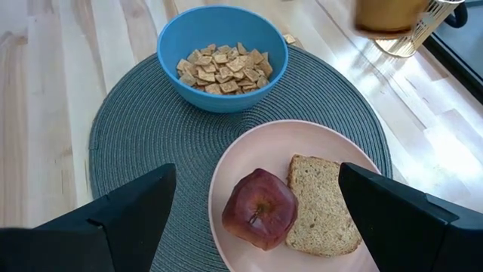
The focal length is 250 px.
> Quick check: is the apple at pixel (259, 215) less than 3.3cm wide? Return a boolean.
False
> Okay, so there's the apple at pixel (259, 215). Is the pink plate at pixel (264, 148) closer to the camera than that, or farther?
Farther.
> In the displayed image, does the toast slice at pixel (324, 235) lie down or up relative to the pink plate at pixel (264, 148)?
Down.
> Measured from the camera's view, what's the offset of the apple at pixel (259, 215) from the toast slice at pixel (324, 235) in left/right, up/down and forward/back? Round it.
Left by 7cm, then up by 4cm, then back by 5cm.
